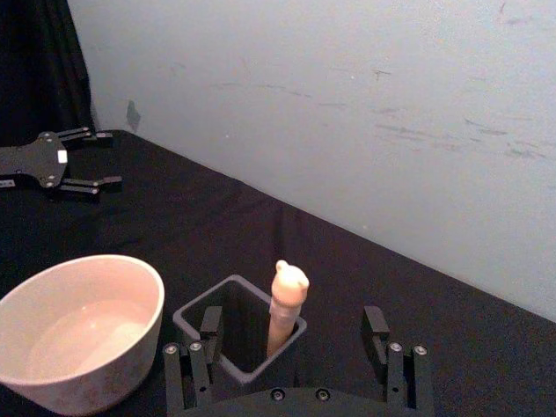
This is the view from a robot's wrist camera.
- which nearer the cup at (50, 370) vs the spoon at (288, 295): spoon
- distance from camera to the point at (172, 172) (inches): 26
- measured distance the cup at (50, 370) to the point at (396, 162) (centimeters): 41
